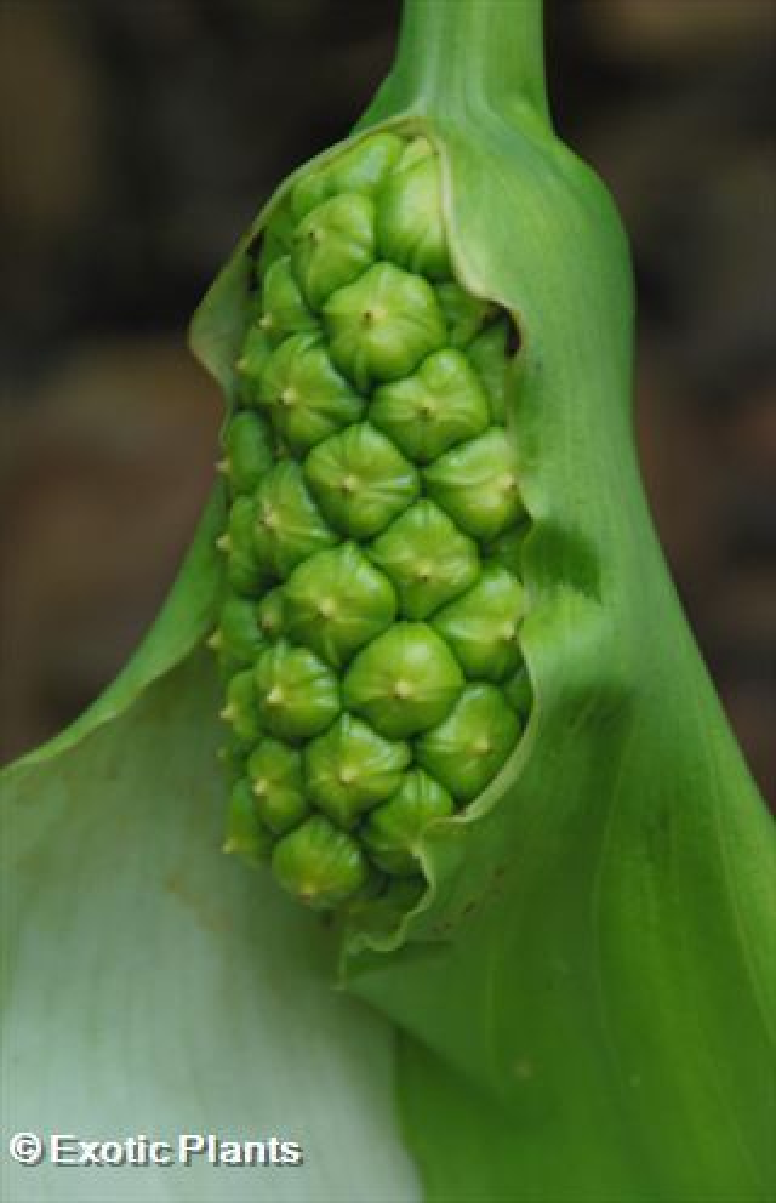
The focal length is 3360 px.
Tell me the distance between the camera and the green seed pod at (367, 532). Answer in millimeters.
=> 274 mm
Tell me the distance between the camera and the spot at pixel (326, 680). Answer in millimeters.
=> 277 mm
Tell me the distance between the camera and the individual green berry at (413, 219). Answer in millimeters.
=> 271 mm
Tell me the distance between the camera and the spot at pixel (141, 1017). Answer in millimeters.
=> 306 mm
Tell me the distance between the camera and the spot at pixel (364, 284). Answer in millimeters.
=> 272 mm
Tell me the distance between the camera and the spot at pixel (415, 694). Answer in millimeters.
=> 272 mm
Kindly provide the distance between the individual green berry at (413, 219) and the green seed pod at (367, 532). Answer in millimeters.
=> 26 mm
